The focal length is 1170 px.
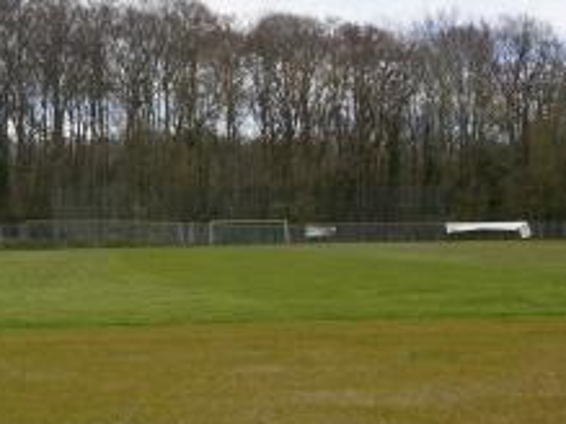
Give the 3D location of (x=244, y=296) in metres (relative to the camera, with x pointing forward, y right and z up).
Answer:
(30.08, -1.00, -2.14)

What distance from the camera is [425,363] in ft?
52.6

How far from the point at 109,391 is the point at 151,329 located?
7.85 meters

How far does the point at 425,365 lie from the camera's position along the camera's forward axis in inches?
621

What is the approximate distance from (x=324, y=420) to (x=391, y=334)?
833 centimetres

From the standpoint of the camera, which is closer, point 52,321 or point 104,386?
point 104,386

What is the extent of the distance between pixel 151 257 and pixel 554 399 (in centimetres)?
5373

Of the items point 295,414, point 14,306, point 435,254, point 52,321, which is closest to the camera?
point 295,414

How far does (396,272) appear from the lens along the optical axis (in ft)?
132

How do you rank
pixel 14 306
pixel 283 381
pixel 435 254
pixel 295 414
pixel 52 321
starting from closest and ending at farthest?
pixel 295 414 < pixel 283 381 < pixel 52 321 < pixel 14 306 < pixel 435 254

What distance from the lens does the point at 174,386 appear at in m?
14.0

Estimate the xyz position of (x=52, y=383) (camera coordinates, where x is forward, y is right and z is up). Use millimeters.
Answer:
(14303, -2813, -2098)

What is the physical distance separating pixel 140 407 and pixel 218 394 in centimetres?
115

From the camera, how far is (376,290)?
30.7 meters

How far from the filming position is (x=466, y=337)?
19307 millimetres

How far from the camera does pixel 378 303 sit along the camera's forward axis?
26325mm

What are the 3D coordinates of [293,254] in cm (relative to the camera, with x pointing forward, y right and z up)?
(6658, 55, -240)

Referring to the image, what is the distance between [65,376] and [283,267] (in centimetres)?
3290

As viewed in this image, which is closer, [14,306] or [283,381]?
[283,381]

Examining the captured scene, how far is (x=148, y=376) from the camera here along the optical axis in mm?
14932

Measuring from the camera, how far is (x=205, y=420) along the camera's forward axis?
1169 cm

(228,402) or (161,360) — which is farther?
(161,360)

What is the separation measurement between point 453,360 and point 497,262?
33.2 meters
